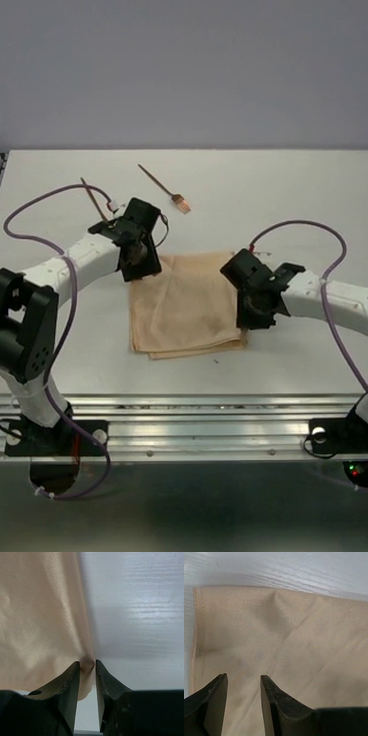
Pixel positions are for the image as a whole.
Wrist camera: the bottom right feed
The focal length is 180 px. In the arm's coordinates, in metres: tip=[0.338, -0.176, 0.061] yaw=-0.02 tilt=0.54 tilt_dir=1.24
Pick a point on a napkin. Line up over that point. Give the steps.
Napkin: pixel (295, 637)
Spot straight below the gripper: (237, 657)
Error right in the image: about 0.065 m
Error up in the image: about 0.018 m
Image right, in the arm's axes = (cos(yaw), sin(yaw)) = (cos(-0.02), sin(-0.02)) = (1.000, -0.020)
Image up, in the arm's axes = (-sin(yaw), cos(yaw)) = (0.020, 1.000)
Move = error right * image right + error up * image up = 0.065 * (1.000, -0.020) + 0.018 * (0.020, 1.000) = (0.065, 0.017) m
New position = tip + move = (0.338, -0.176) + (0.065, 0.017) = (0.403, -0.159) m
Distance to move = sqrt(0.065^2 + 0.017^2) = 0.067 m
Lined up to begin with (within 0.02 m)? 0.067 >= 0.02, so no
